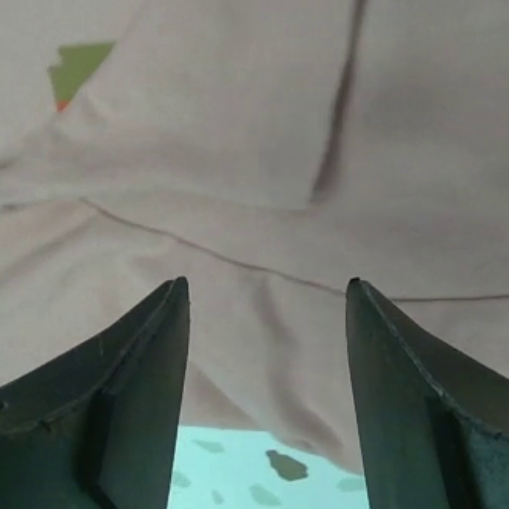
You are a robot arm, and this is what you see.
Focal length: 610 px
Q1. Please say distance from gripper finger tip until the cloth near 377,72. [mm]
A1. ~83 millimetres.

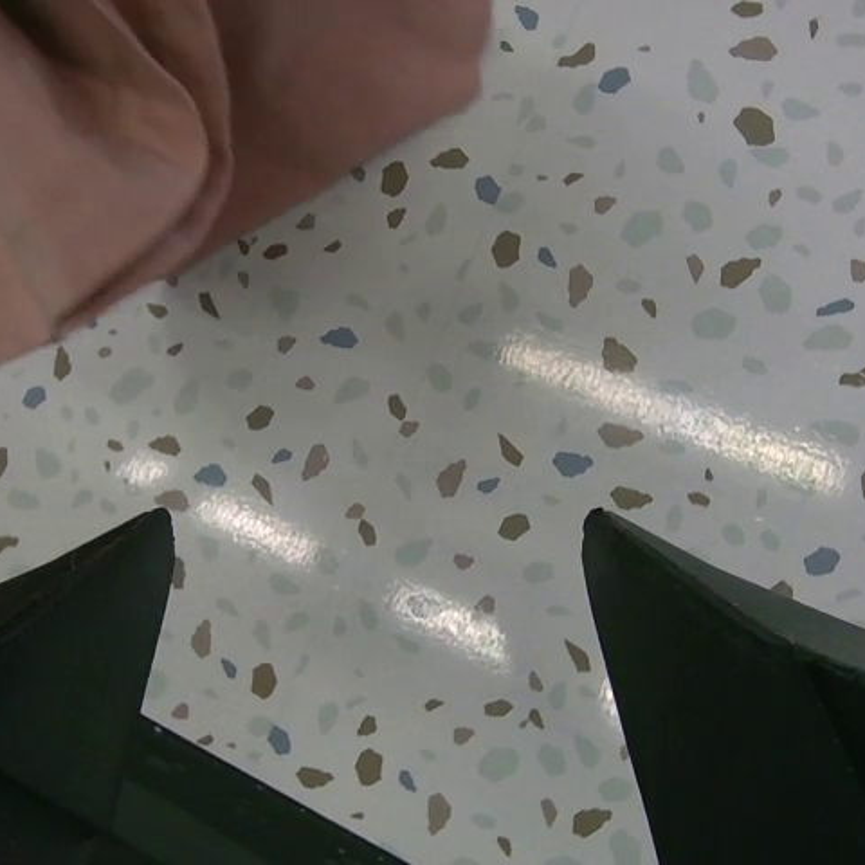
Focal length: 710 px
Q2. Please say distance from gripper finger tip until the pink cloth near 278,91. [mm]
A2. ~293 millimetres.

